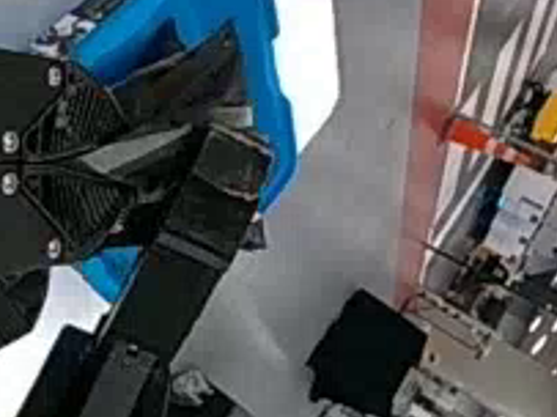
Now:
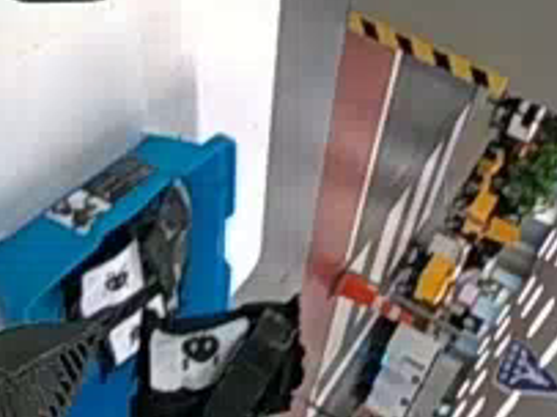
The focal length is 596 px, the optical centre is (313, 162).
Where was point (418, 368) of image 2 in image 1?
[536, 208]
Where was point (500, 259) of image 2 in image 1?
out of view
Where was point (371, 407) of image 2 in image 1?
[489, 246]
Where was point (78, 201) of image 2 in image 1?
[65, 28]
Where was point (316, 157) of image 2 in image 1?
out of view
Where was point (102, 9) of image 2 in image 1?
out of view
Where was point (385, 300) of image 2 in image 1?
[499, 143]
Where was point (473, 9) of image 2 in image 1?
out of view
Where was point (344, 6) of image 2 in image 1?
out of view
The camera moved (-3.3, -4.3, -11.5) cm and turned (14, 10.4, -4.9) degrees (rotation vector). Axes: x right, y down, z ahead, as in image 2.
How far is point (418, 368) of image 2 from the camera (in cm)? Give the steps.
In image 1: (536, 208)
Lens distortion: small
With the camera's turn undone = (536, 208) rotated by (-14, -10.4, 4.9) degrees = (416, 369)
Parallax in x = 416 - 418 = -2 px, too small to triangulate
Estimated depth ≈ 854.2 cm
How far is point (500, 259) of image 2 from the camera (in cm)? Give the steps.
In image 1: out of view, so can't triangulate
Estimated depth ≈ 1100.2 cm
